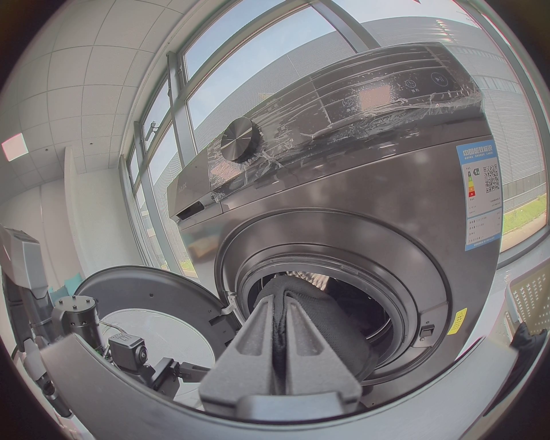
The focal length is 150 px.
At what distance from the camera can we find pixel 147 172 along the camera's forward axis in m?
1.937

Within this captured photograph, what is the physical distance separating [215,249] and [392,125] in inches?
12.83

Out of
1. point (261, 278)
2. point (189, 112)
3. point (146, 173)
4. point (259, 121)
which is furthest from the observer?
point (146, 173)

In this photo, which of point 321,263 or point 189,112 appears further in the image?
point 189,112

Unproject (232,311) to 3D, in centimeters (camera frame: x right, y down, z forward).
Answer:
(-10.8, 23.3, 33.3)

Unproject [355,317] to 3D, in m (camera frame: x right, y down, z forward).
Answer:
(0.218, 0.266, 0.329)

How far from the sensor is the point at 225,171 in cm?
20.3

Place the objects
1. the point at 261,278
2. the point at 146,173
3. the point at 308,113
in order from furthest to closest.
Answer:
the point at 146,173 → the point at 261,278 → the point at 308,113

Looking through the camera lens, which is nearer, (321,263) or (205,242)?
(321,263)

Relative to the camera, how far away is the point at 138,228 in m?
2.467

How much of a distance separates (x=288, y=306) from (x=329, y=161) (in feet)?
0.435

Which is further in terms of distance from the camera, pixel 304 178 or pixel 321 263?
pixel 321 263

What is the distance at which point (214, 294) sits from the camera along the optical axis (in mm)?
339

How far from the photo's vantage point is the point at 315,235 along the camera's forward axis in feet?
0.580

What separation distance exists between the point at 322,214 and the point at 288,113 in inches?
4.75

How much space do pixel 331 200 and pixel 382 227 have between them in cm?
6.2

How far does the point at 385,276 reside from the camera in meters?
0.148

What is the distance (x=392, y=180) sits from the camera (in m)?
0.117

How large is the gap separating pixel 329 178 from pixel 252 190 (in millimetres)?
99

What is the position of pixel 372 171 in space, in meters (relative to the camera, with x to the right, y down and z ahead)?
(0.093, -0.046, 0.124)

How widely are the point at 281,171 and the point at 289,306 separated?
13.6 centimetres

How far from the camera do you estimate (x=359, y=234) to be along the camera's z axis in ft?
0.491

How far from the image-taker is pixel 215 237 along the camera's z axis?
269mm
